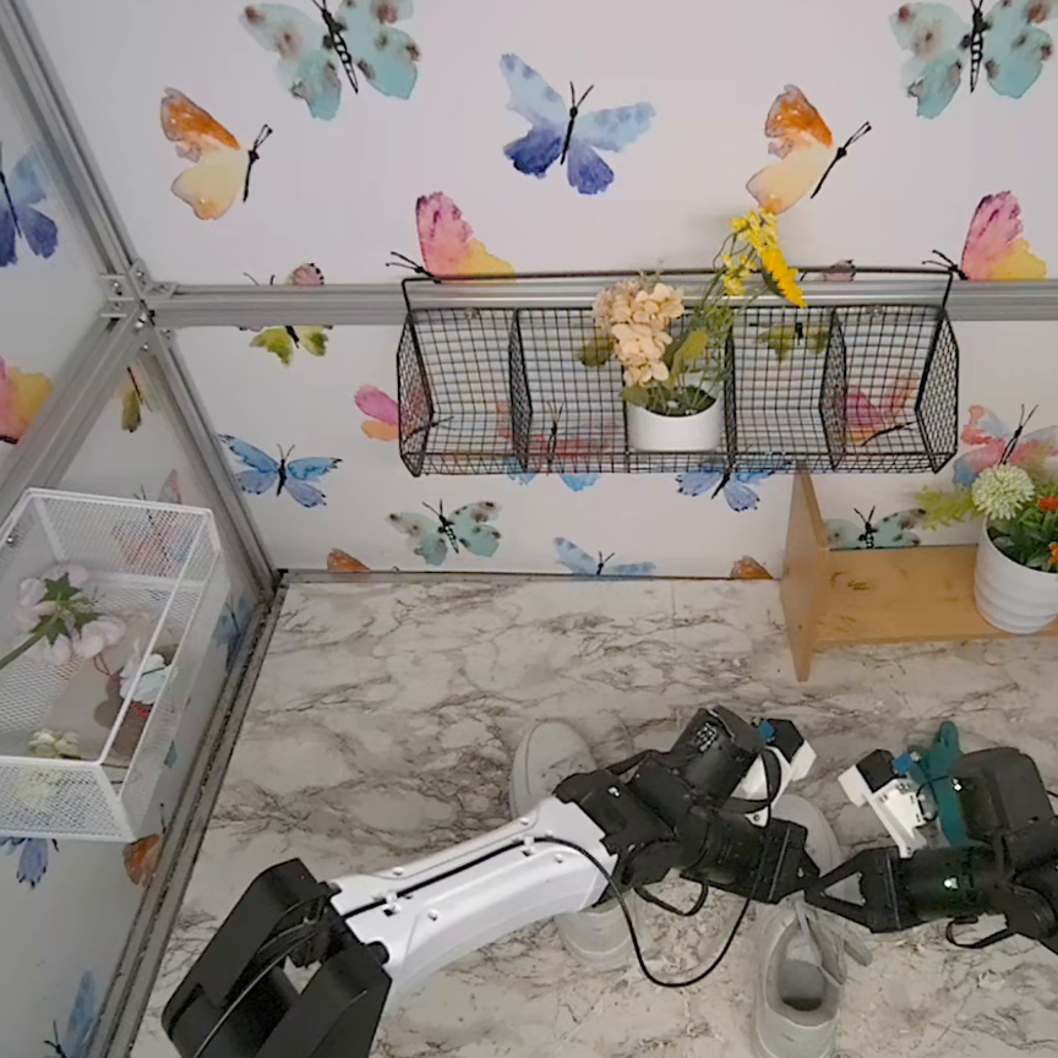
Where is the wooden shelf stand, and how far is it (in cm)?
(873, 596), 111.5 cm
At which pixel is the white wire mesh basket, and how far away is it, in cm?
(93, 683), 74.4 cm
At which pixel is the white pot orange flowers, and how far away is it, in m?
(1036, 545), 1.023 m
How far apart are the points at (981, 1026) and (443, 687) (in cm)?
69.4
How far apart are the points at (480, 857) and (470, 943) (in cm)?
4.8
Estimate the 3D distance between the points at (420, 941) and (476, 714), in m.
0.63
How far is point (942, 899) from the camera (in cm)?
73.3
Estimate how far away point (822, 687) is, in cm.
112.5
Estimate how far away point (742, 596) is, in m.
1.23
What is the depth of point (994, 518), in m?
1.02
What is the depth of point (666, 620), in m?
1.19
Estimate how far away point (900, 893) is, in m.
0.74
